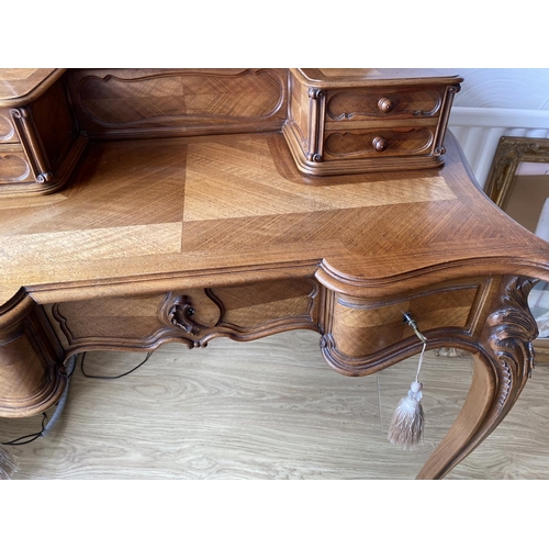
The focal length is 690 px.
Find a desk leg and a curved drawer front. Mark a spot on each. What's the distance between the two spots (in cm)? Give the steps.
Desk leg: at (492, 376), depth ≈ 105.6 cm
Curved drawer front: at (187, 316), depth ≈ 98.1 cm
Difference across the image ≈ 46.9 cm
Depth difference = 105.6 - 98.1 = 7.5 cm
Straight-line distance = sqrt(difference across the image^2 + depth difference^2) = sqrt(46.9^2 + 7.5^2) = 47.5 cm
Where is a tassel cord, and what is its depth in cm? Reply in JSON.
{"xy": [421, 361], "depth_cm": 98.6}
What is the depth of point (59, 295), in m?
0.885
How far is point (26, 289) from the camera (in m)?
0.882
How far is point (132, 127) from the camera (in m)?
1.155
